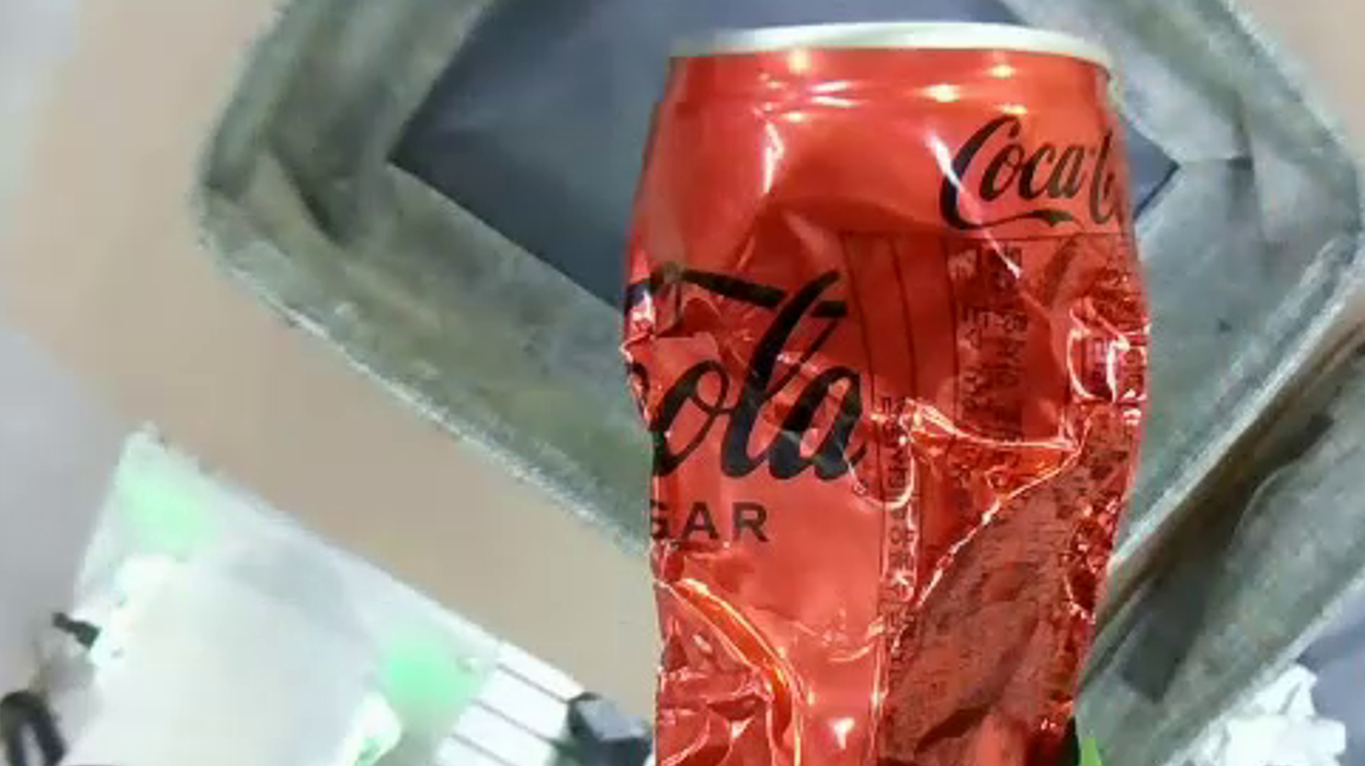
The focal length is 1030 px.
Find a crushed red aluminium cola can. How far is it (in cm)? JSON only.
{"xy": [883, 514], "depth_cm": 9.8}
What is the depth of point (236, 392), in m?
0.331
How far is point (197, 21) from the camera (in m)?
0.270
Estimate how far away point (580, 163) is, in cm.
30.7
